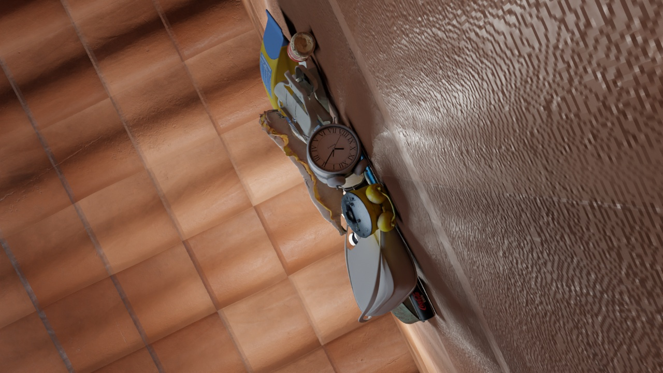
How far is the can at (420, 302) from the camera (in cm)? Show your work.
Edge pixels: (417, 278), (434, 316)
Actual span ≈ 7.7 cm
Span in pixels = √((434 − 417)² + (316 − 278)²) = 42 px
Focal length ≈ 480 px
Depth = focal length × actual span / span in pixels = 480 × 7.7 / 42 = 88.0 cm
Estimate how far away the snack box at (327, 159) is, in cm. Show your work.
Edge pixels: (330, 123), (330, 187)
Actual span ≈ 16.9 cm
Span in pixels = 187 − 123 = 64 px
Depth = focal length × actual span / span in pixels = 480 × 16.9 / 64 = 126.7 cm
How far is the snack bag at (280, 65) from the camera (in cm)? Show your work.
Edge pixels: (266, 10), (278, 109)
Actual span ≈ 22.1 cm
Span in pixels = √((278 − 266)² + (109 − 10)²) = 100 px
Depth = focal length × actual span / span in pixels = 480 × 22.1 / 100 = 106.1 cm
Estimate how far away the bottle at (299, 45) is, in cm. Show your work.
Edge pixels: (301, 32), (301, 62)
Actual span ≈ 5.0 cm
Span in pixels = 62 − 32 = 30 px
Depth = focal length × actual span / span in pixels = 480 × 5.0 / 30 = 80.0 cm
